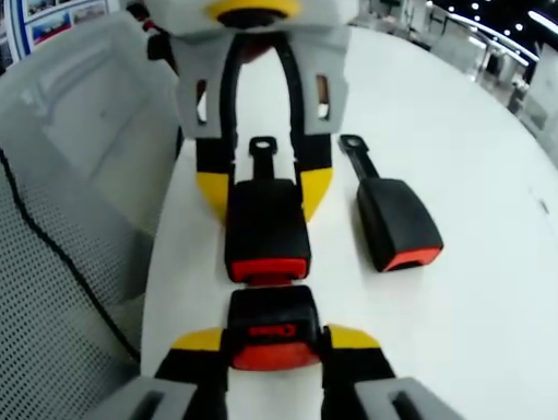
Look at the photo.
Of the pair pixel (365, 74) and pixel (453, 246), the one farther out is pixel (365, 74).
In the real scene, pixel (453, 246) and pixel (363, 44) are separated by 82.2 centimeters, point to point.
Seen from the camera, pixel (214, 124) lies at a depth of 11.8 centimeters.
The direct distance between pixel (180, 303) and pixel (251, 374) works out to 6.5 centimeters.
Measured from the camera, pixel (363, 44) is 65.0 centimeters away.
Judging by eye, pixel (251, 374) is 11.0 centimeters from the camera.
Straight-line distance, pixel (214, 124) to pixel (460, 226): 23.1 centimeters.
